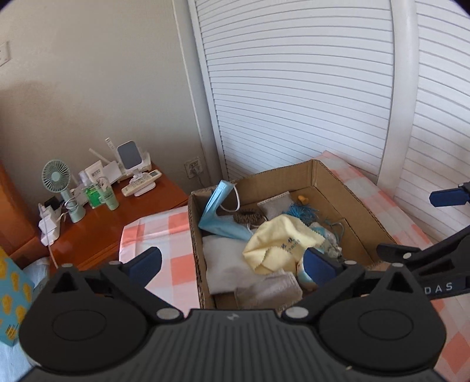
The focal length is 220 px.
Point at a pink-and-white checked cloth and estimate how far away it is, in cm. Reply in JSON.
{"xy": [165, 231], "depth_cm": 40.7}
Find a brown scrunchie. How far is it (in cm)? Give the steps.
Position in the image: (243, 217)
Edges: (233, 218), (261, 215)
Size in the image = √((261 − 233)² + (218 − 215)²) = 28 px
Actual size ≈ 4.7 cm
Distance = focal length × actual size / size in the image = 220 × 4.7 / 28 = 36.9 cm
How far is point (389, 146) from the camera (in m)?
0.354
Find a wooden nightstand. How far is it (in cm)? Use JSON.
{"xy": [88, 243], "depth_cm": 48.7}
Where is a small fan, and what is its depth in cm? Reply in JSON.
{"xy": [56, 173], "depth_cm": 49.2}
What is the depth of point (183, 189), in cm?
105.9
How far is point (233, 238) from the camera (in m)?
0.340
